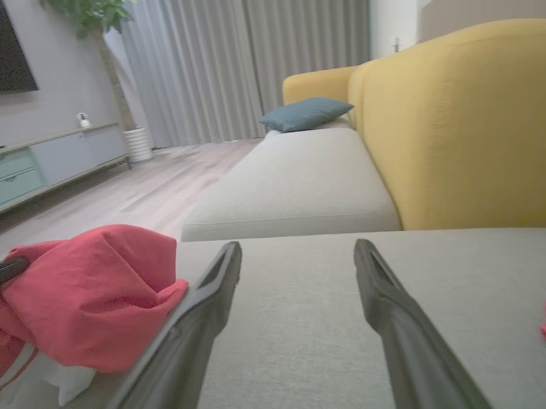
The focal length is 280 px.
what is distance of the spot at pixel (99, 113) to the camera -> 3.290 m.
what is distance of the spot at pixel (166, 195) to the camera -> 2.128 m.
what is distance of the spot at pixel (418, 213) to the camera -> 0.581 m.
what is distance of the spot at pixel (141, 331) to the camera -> 0.232 m.
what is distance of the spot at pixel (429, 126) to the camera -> 0.510 m.
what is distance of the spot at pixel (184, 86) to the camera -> 3.886 m.
